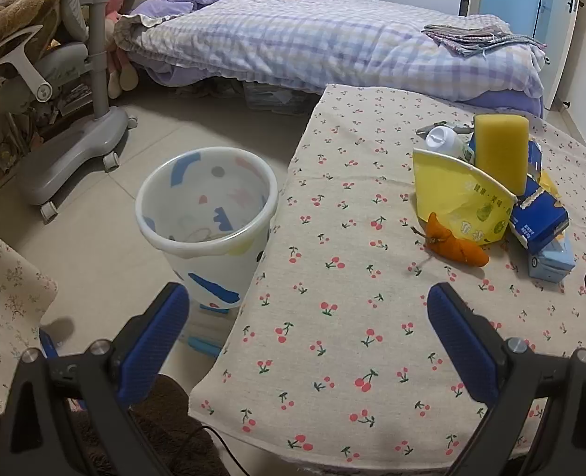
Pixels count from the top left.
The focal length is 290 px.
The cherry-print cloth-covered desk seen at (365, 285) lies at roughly 23.9 centimetres from the camera.
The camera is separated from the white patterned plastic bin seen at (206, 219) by 48.8 centimetres.
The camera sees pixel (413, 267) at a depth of 24.5 centimetres.
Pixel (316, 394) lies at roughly 18.5 centimetres from the camera.
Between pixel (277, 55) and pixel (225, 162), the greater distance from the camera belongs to pixel (277, 55).
